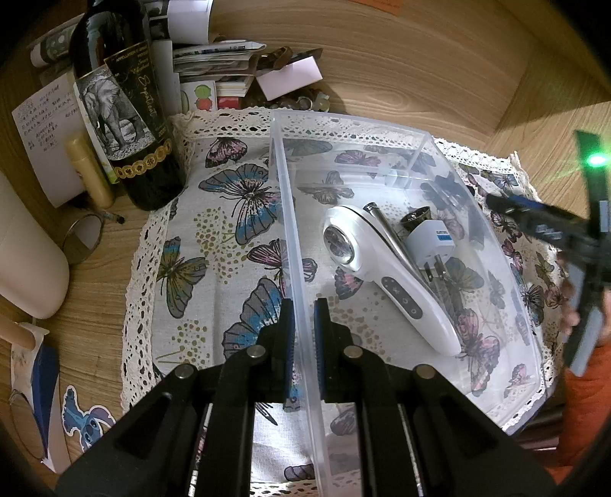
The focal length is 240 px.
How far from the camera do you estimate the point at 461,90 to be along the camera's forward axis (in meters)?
0.285

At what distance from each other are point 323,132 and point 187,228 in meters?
0.146

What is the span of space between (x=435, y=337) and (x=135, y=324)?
226 millimetres

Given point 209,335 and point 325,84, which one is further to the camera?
point 325,84

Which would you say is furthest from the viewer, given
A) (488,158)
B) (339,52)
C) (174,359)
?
(488,158)

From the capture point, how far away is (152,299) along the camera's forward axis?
0.497ft

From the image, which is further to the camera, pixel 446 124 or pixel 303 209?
pixel 446 124

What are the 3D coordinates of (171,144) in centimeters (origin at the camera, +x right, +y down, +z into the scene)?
(-12.6, -9.6, 17.9)

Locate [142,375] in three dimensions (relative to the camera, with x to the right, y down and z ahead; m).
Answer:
(-0.117, 0.092, 0.119)

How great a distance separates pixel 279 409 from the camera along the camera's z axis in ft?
0.404

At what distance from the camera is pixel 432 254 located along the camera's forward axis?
0.175 metres

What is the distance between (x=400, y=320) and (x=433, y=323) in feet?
0.099

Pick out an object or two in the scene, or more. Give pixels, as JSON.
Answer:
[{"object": "clear plastic bin", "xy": [493, 245]}]

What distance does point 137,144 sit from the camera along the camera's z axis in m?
0.141

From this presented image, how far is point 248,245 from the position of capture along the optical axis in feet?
0.612

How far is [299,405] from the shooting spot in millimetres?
125

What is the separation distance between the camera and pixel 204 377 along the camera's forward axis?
2.66 inches

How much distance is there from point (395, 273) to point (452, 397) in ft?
0.351
